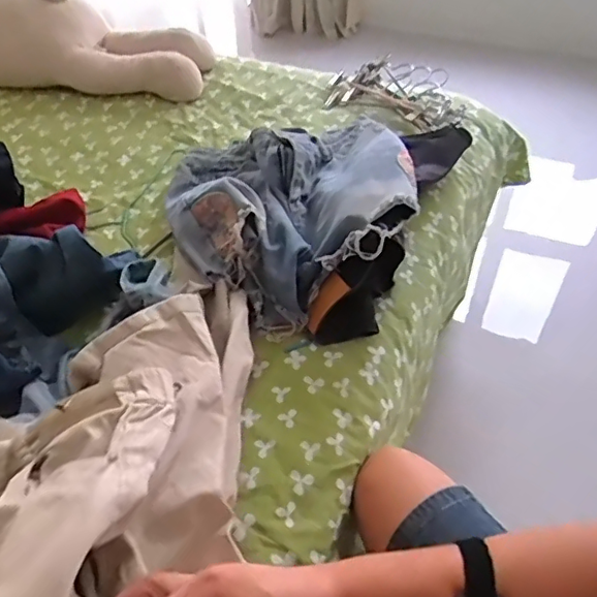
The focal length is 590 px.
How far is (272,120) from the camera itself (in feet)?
3.94

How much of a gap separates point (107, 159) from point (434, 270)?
653mm

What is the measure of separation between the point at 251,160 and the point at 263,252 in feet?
0.81

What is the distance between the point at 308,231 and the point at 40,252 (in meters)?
0.36

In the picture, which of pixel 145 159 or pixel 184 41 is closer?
pixel 145 159

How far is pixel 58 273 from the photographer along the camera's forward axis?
0.74 meters

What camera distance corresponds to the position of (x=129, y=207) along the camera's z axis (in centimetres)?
104.1

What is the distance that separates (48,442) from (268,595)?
0.760ft

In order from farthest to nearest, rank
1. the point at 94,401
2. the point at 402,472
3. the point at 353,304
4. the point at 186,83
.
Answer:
the point at 186,83
the point at 353,304
the point at 402,472
the point at 94,401

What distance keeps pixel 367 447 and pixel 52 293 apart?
43.7cm

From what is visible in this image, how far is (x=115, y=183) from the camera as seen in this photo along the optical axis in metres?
1.09

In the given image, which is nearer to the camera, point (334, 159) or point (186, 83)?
point (334, 159)

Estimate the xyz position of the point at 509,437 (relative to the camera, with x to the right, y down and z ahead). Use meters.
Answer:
(0.668, 0.439, 1.871)

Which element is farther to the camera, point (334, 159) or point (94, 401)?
point (334, 159)

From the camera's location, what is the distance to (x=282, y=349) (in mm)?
784

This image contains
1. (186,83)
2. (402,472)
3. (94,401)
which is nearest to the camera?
(94,401)

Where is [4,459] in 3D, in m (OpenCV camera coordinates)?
(-0.252, 0.138, 0.508)

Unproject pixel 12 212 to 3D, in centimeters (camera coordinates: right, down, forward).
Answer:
(-42.7, -12.9, 88.5)

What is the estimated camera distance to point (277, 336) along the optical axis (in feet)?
2.63

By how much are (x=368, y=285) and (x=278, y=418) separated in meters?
0.22

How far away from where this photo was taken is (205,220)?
865 mm

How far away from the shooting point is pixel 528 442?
1.86 metres

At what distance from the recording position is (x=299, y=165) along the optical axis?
901 millimetres
